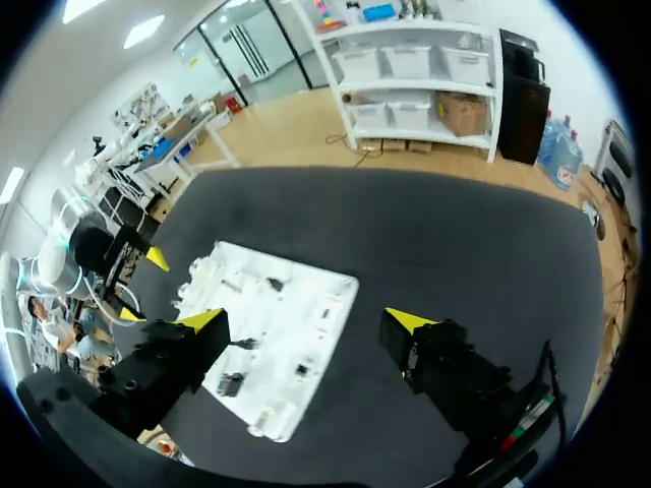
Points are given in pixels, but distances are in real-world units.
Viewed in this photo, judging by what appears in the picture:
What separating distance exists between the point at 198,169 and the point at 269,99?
1.74 meters

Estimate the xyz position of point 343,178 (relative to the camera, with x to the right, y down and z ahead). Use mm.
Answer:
(55, -113, 393)

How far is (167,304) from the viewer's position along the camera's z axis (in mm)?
387

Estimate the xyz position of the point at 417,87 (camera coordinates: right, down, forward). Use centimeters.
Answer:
(62.3, -90.8, 95.2)

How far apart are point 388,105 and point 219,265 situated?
4.649 feet

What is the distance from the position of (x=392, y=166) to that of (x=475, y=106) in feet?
2.44

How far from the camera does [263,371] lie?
244mm

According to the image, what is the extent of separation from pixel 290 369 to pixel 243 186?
423 mm

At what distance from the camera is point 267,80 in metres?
2.62

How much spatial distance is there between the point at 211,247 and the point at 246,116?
3.18 m

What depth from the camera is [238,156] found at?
2.09 m

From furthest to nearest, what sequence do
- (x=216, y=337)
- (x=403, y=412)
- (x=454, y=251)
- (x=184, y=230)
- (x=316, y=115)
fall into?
(x=316, y=115), (x=184, y=230), (x=454, y=251), (x=403, y=412), (x=216, y=337)

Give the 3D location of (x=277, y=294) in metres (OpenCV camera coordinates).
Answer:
(-0.054, 0.082, 0.303)

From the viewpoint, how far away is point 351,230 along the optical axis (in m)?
0.32

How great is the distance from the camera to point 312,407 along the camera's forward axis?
0.20 metres

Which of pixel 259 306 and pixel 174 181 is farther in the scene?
pixel 174 181

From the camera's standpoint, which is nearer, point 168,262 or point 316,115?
point 168,262

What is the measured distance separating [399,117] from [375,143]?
291mm

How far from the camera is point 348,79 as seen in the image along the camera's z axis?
113.1 centimetres

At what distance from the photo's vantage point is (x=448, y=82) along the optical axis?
2.662 ft

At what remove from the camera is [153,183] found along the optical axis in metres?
1.71

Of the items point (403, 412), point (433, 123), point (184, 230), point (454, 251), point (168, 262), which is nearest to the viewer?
point (403, 412)

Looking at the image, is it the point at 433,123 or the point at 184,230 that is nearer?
the point at 184,230
